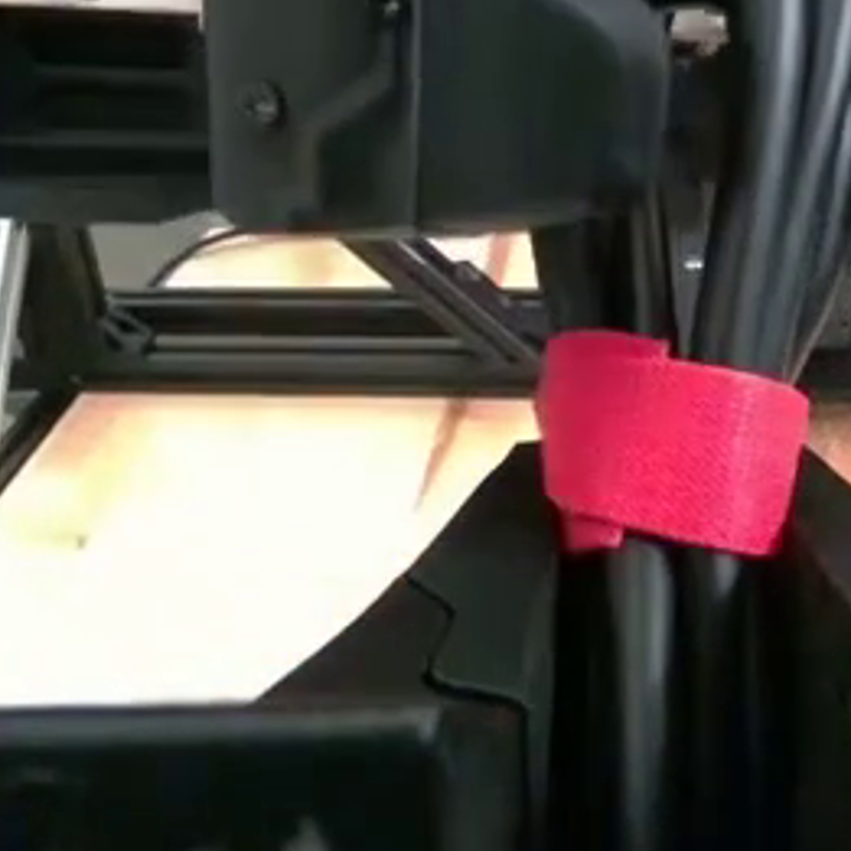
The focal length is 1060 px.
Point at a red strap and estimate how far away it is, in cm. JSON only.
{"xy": [670, 432], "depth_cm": 8.0}
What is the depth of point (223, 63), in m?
0.114
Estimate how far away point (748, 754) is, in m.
0.079
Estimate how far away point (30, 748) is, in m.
0.034
